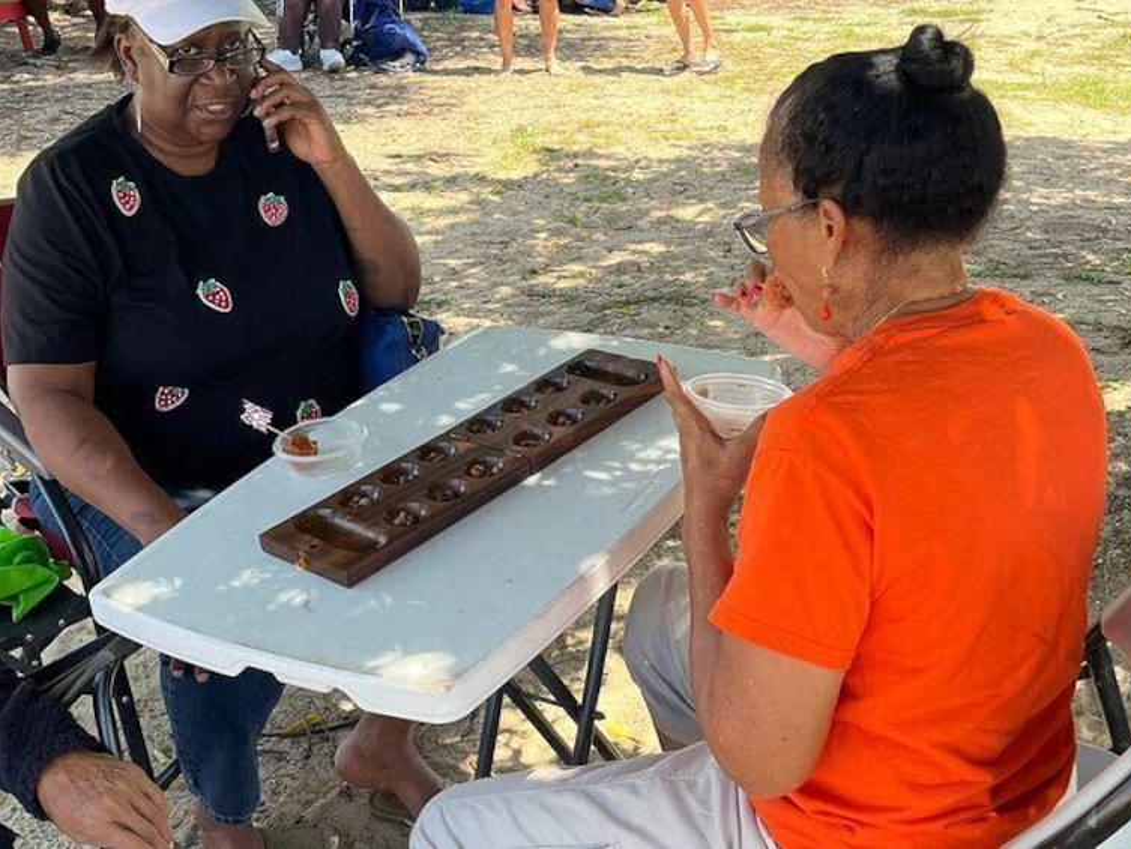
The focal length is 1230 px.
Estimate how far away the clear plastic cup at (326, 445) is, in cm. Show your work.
Endpoints: (274, 454), (368, 434)
Real size ≈ 16.1 cm
Size in the image = √((368 − 274)² + (454 − 434)²) = 96 px
Distance = focal length × real size ÷ size in the image = 1230 × 16.1 ÷ 96 = 206.3 cm
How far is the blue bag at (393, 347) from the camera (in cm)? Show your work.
Endpoints: (354, 341), (442, 341)
Real size ≈ 19.5 cm
Size in the image = 442 − 354 = 88 px
Distance = focal length × real size ÷ size in the image = 1230 × 19.5 ÷ 88 = 272.6 cm
